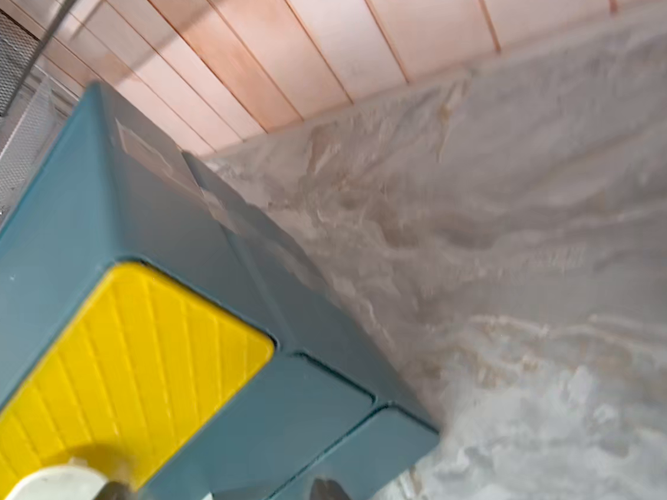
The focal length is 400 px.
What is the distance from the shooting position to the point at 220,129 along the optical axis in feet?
1.985

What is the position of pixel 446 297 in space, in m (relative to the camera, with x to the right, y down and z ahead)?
(0.071, 0.030, 0.295)

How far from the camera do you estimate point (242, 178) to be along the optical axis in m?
0.525

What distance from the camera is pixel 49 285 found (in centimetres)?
12.0

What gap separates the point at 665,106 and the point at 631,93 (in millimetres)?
20

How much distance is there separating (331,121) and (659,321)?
12.75 inches

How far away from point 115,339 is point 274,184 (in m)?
0.377

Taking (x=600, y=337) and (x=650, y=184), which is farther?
(x=650, y=184)

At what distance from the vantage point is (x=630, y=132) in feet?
0.934

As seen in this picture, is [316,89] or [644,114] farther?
[316,89]

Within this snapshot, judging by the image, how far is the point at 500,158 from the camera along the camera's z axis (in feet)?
1.052

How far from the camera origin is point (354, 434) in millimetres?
198

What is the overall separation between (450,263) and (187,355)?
0.219 m

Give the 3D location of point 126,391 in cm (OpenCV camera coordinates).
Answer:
(-7.0, 4.5, 11.9)

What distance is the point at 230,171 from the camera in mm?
553

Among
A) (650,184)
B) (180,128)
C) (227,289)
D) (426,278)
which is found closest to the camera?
(227,289)

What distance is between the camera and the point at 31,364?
100 mm

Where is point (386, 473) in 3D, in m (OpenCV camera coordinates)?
(0.029, 0.125, 0.246)

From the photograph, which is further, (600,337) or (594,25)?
(594,25)

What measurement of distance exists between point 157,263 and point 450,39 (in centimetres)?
37.5

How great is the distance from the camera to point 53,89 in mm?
510

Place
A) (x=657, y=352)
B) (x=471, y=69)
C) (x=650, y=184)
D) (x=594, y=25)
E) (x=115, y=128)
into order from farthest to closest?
(x=471, y=69), (x=594, y=25), (x=650, y=184), (x=657, y=352), (x=115, y=128)

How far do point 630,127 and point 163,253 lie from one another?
281 mm
